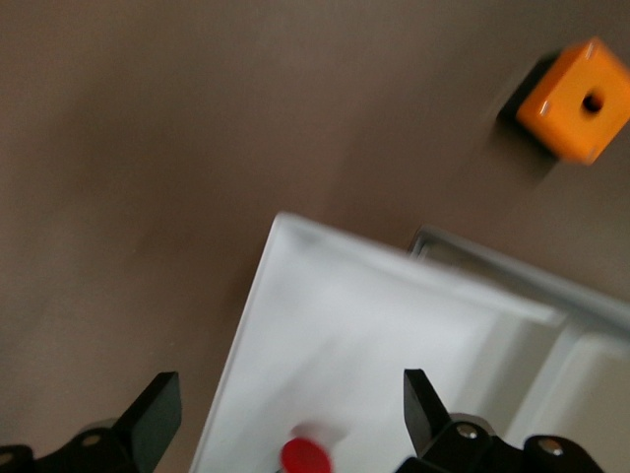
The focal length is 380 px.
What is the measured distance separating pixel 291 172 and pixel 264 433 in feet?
0.778

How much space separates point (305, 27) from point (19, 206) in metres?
0.323

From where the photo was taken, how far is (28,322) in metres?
0.391

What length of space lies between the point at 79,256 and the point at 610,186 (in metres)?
0.584

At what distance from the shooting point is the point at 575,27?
0.382 meters

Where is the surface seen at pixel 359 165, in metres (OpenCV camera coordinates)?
(0.044, -0.075, 0.394)

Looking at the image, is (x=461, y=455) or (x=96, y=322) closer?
(x=461, y=455)

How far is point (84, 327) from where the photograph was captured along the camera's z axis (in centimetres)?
39.9

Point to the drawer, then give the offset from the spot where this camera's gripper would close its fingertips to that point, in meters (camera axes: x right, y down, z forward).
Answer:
(295, 325), offset (-0.004, 0.001, 0.101)

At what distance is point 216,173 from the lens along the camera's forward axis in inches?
14.88

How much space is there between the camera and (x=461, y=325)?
0.290m

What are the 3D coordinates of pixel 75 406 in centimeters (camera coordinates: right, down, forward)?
(-26.8, 18.7, 41.8)

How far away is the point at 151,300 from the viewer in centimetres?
40.0

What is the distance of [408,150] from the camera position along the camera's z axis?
1.297 feet

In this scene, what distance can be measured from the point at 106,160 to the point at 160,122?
6.4cm

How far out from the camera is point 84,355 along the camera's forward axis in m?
0.406

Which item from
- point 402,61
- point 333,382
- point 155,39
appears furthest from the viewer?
point 402,61

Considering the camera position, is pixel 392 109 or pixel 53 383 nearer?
pixel 392 109
